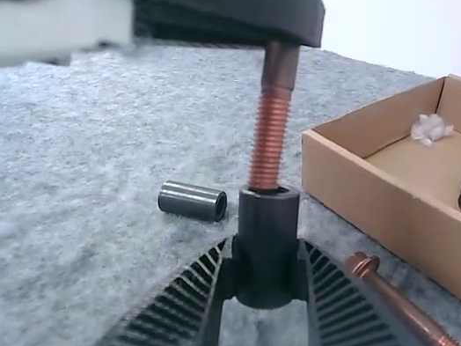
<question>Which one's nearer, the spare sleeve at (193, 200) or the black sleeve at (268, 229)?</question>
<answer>That's the black sleeve.</answer>
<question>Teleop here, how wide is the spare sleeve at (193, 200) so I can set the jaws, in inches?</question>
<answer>Close to 0.6 inches.</answer>
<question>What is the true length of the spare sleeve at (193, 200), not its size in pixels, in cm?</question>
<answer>3.6 centimetres or so.</answer>
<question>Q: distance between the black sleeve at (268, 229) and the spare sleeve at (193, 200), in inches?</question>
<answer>Straight line: 4.0 inches.</answer>
